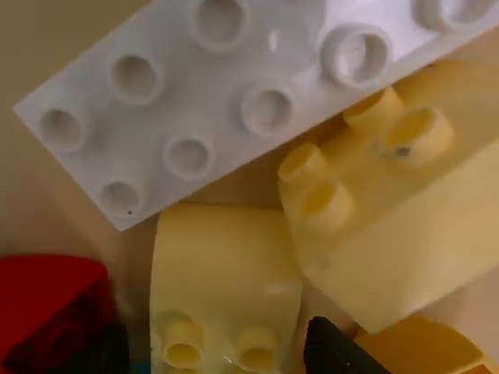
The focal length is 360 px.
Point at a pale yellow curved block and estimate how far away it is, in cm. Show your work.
Location: (224, 271)
Edge pixels: (150, 312), (297, 319)
Span in pixels = √((297 − 150)² + (319 − 312)²) = 147 px
Actual span ≈ 3.2 cm
Distance = focal length × actual span ÷ span in pixels = 360 × 3.2 ÷ 147 = 7.8 cm
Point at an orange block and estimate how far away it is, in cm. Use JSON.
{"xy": [421, 357], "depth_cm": 8.7}
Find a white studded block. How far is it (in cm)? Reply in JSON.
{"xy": [190, 100], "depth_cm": 6.6}
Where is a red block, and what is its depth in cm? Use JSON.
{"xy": [18, 316], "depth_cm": 7.6}
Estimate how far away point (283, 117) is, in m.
0.07
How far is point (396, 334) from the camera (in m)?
0.10
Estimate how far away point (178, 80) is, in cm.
6.4
